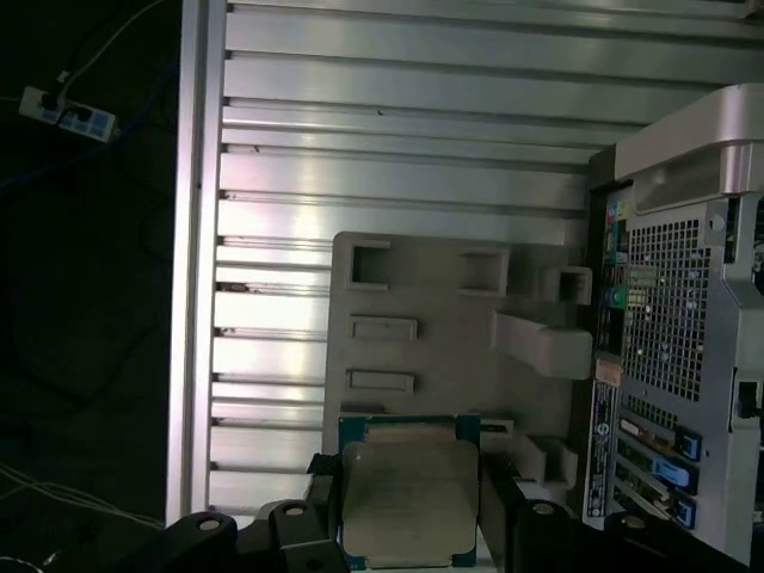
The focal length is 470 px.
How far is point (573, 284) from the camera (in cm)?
38.4
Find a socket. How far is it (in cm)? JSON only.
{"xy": [99, 128], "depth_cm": 114.6}
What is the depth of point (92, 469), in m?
1.214
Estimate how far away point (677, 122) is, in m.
0.284
